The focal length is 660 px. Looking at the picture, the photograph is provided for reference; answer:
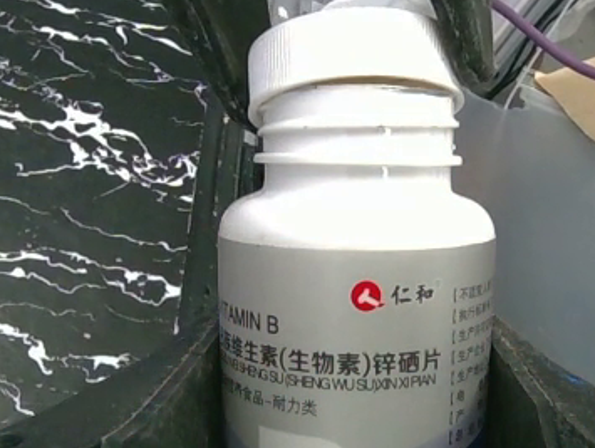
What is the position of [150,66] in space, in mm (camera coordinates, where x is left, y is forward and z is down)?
(127, 591, -137)

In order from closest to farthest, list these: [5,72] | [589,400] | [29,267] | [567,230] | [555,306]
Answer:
[589,400], [29,267], [5,72], [555,306], [567,230]

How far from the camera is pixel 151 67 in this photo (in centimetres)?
59.0

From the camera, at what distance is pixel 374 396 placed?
0.325 feet

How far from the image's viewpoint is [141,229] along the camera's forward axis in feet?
1.596

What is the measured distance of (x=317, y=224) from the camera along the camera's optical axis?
10.0 cm

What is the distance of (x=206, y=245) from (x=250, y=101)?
15.41 inches

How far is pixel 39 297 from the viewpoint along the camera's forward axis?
1.398 feet

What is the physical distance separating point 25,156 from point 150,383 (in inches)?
16.83

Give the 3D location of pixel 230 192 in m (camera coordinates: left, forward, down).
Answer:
(0.053, 0.540, -0.026)

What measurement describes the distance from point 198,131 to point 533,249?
0.350 m

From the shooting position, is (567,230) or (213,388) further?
(567,230)

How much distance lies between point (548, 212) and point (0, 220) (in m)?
0.531

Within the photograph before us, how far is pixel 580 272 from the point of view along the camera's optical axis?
658 millimetres

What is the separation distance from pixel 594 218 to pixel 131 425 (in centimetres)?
73.8

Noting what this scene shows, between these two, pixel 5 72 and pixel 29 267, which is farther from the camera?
pixel 5 72

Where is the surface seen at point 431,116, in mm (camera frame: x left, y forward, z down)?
(-22, 105, -17)

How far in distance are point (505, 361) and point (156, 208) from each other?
0.417 m

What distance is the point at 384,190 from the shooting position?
10.3 centimetres

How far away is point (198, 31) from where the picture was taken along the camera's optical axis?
0.118 metres

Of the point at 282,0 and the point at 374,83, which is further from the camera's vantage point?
the point at 282,0

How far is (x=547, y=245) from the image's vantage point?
2.174 feet

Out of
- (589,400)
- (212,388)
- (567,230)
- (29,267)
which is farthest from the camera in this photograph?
(567,230)
